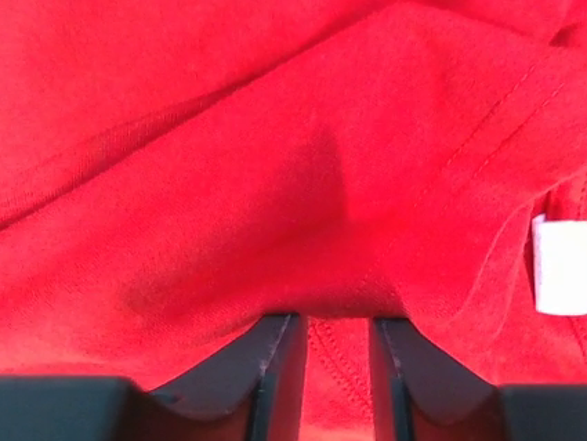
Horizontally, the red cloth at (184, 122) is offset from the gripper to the left.
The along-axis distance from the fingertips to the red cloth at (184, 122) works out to 0.9 inches.
